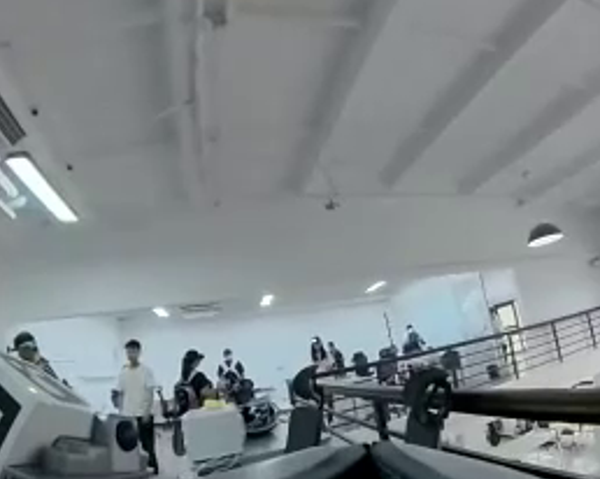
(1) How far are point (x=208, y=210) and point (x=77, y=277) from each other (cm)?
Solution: 205 centimeters.
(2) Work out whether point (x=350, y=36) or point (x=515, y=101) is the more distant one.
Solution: Point (x=515, y=101).
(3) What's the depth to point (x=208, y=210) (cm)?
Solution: 515 centimeters.
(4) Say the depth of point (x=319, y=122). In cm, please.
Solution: 407 centimeters.
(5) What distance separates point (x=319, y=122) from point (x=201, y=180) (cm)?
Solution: 157 centimeters.
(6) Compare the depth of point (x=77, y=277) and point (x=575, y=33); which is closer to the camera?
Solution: Point (x=575, y=33).
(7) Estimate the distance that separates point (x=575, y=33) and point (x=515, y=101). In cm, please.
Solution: 118 centimeters.
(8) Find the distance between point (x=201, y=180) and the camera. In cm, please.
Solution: 431 centimeters.
